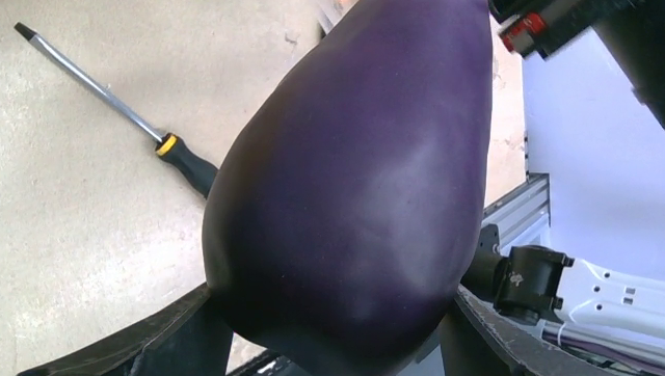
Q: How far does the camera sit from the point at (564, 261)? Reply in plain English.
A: Close to 471 mm.
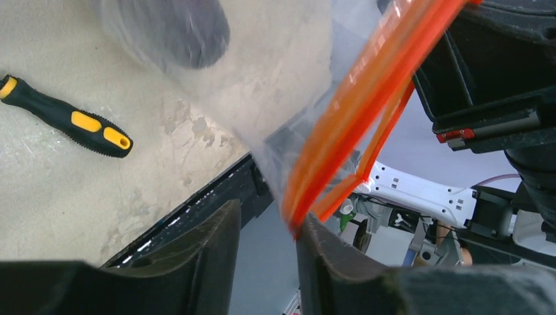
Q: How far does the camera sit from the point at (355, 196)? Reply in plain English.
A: Close to 940 mm.
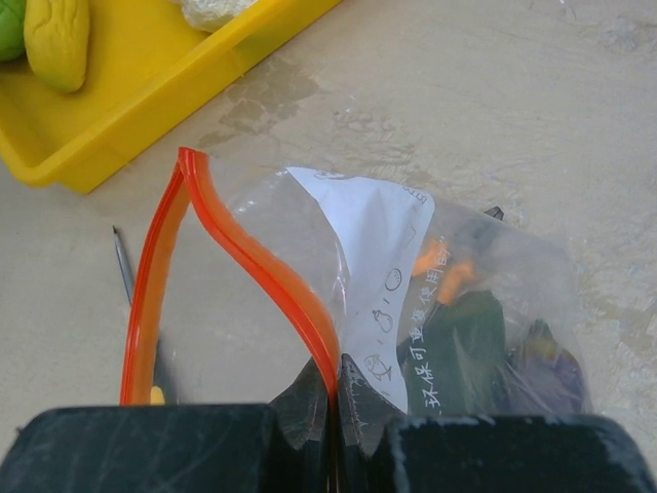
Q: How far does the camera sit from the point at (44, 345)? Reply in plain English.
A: Close to 353 mm.
